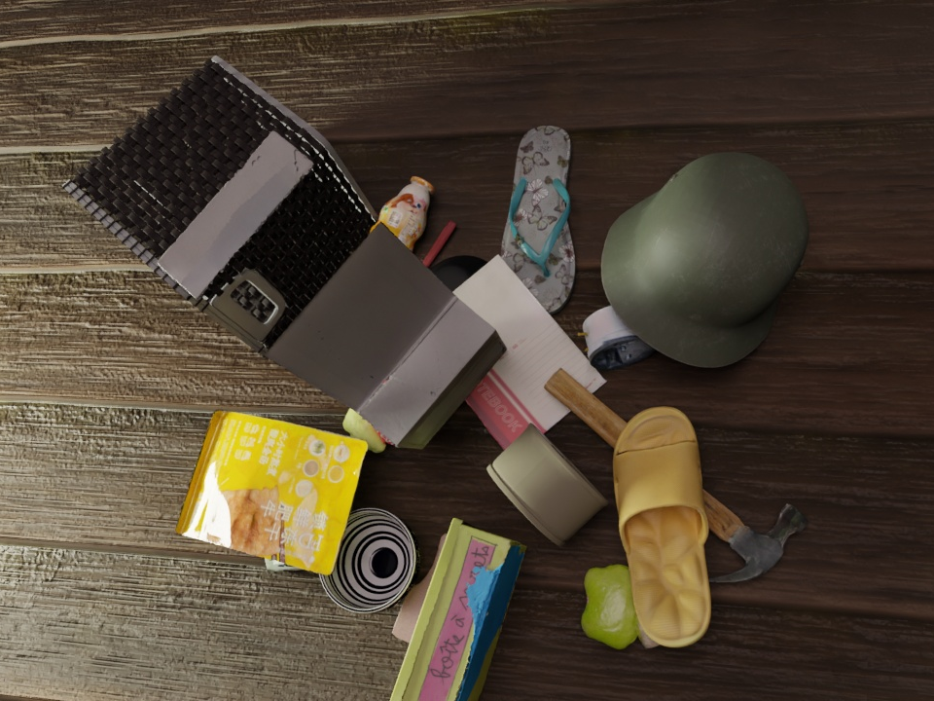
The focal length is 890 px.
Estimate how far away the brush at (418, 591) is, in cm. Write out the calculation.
Edge pixels: (443, 535), (403, 642)
Physical size parallel to the image plane ~ 13.8 cm
Apparent size = sqrt((443 - 403)**2 + (642 - 535)**2) = 114 px
Distance = focal length * physical size / apparent size = 890 * 13.8 / 114 = 107.7 cm
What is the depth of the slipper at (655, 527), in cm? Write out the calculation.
Edge pixels: (647, 408), (676, 648)
Physical size parallel to the image plane ~ 26.2 cm
Apparent size = sqrt((676 - 647)**2 + (648 - 408)**2) = 242 px
Distance = focal length * physical size / apparent size = 890 * 26.2 / 242 = 96.4 cm
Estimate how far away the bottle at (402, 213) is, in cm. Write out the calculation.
Edge pixels: (432, 184), (391, 232)
Physical size parallel to the image plane ~ 8.4 cm
Apparent size = sqrt((432 - 391)**2 + (232 - 184)**2) = 63 px
Distance = focal length * physical size / apparent size = 890 * 8.4 / 63 = 118.7 cm
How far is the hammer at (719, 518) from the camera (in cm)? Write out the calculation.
Edge pixels: (543, 387), (793, 535)
Physical size parallel to the image plane ~ 33.7 cm
Apparent size = sqrt((793 - 543)**2 + (535 - 387)**2) = 291 px
Distance = focal length * physical size / apparent size = 890 * 33.7 / 291 = 103.1 cm
